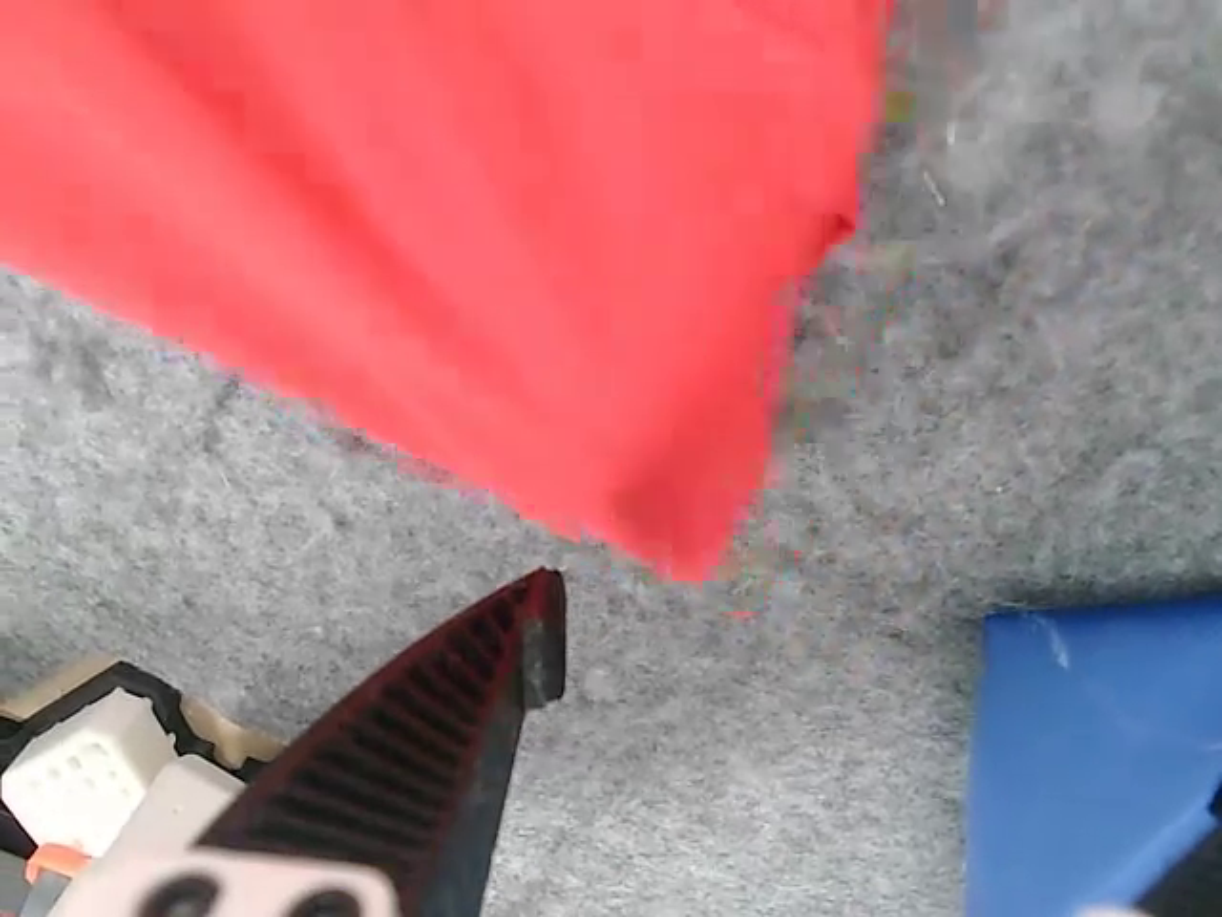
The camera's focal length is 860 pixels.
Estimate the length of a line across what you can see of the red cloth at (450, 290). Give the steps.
Actual size ≈ 14.4 cm
Endpoints: (63, 290), (793, 290)
Size in pixels = 793 - 63 = 730 px
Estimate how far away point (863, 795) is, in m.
0.223
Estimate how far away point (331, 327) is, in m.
0.159
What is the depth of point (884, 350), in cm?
15.7
